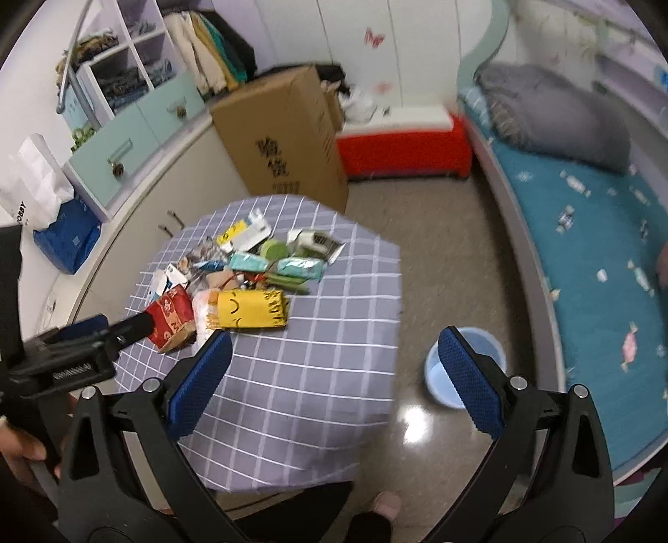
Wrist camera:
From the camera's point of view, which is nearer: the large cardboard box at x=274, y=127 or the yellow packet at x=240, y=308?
The yellow packet is closer to the camera.

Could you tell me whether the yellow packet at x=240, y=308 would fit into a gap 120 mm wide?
Yes.

